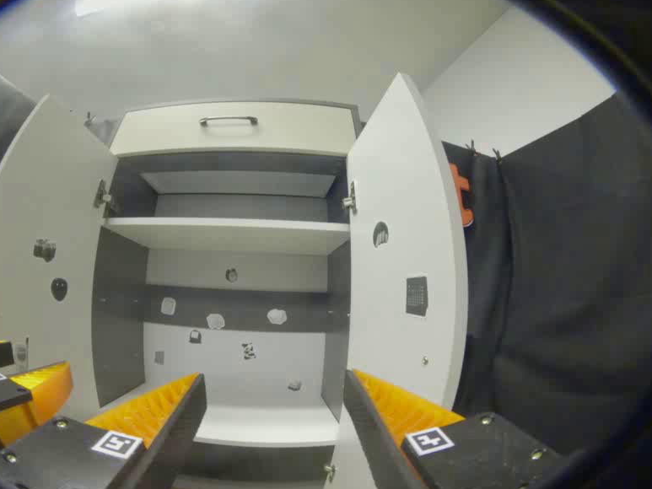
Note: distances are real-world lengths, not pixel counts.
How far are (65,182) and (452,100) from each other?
2.277m

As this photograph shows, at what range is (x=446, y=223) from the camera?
0.222 metres

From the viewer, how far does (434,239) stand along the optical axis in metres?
0.237

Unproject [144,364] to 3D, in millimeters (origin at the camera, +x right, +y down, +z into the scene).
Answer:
(-470, 364, 540)

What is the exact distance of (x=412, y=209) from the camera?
281mm

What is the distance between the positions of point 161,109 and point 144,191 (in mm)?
244

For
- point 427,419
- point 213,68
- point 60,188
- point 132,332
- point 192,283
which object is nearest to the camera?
point 427,419

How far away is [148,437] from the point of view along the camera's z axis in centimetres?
5.8

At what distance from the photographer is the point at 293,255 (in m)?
0.720

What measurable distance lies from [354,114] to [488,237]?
74.7 cm

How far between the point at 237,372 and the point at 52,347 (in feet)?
1.541

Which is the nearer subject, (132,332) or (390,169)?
(390,169)

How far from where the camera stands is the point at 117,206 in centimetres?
43.3

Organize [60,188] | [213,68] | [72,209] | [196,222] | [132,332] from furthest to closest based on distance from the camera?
[213,68] → [132,332] → [196,222] → [72,209] → [60,188]

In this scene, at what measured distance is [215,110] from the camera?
478 mm

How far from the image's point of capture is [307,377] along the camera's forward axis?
0.634 metres

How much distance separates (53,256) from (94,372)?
10.28 inches

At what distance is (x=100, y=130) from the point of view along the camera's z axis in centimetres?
41.7

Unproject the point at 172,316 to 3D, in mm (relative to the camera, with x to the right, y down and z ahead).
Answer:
(-392, 211, 600)

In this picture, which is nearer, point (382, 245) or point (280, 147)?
point (382, 245)

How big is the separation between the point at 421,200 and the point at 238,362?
0.607 m

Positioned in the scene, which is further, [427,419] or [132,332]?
[132,332]

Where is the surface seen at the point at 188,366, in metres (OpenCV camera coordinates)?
(-0.344, 0.358, 0.572)
